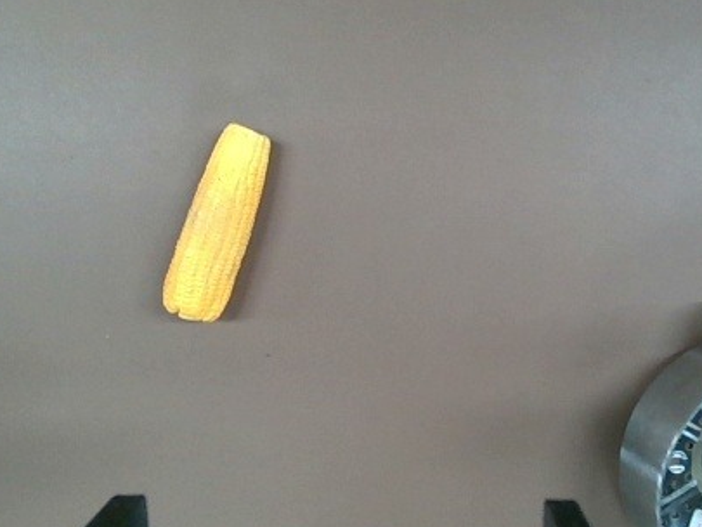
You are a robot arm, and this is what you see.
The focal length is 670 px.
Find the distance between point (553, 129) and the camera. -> 547 mm
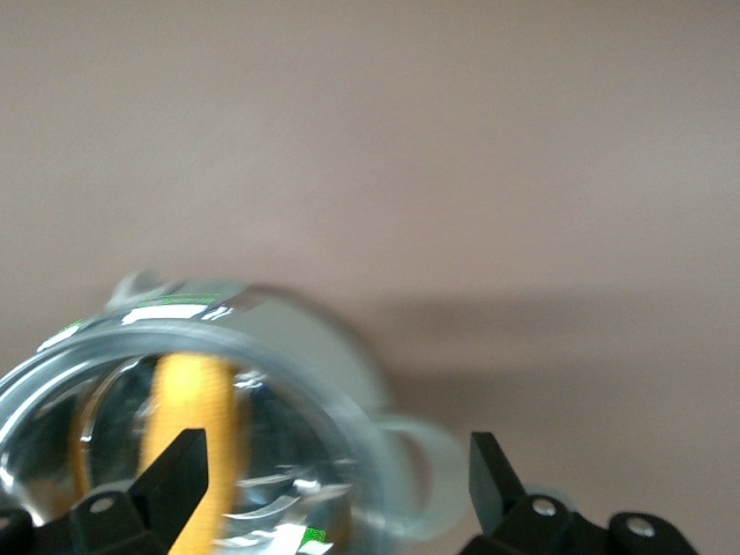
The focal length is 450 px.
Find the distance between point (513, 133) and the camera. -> 350 mm
